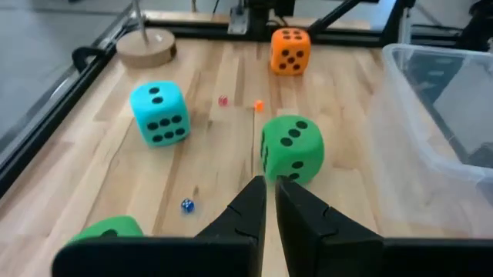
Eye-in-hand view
In this image, is the soft orange-red die at <290, 42> narrower than 100 millimetres? yes
What is the longest measurement of the teal die at <158, 104>, in mm? A rough figure will do. Just the number. 108
gripper aperture needed for the teal die at <158, 104>, in mm? A rough figure will do. Just the number. 76
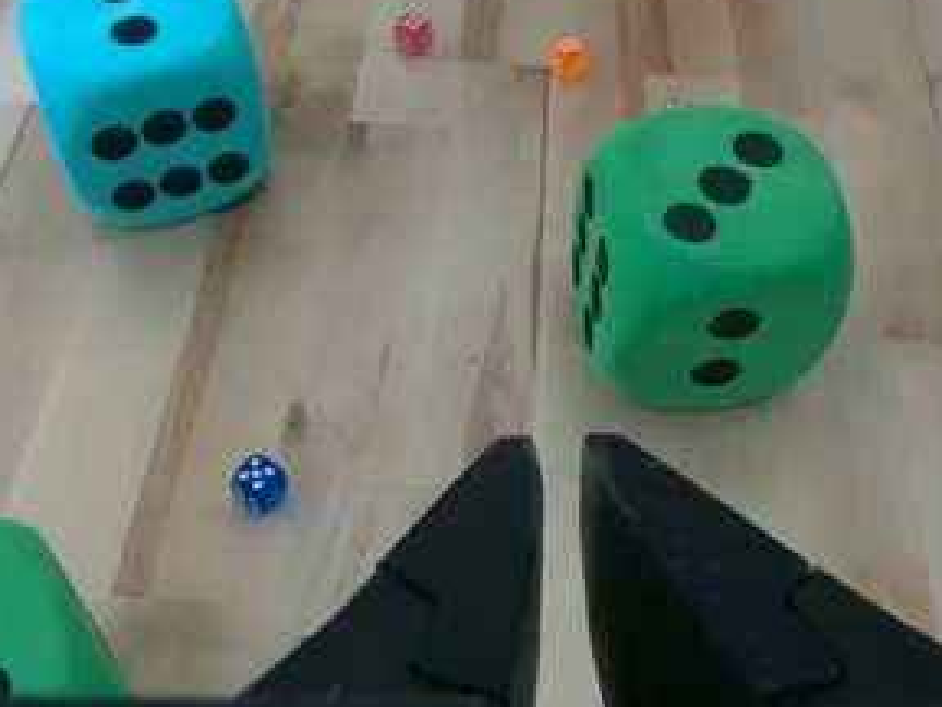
In this image, is the bright green die at <708, 198> narrower than 39 millimetres? no
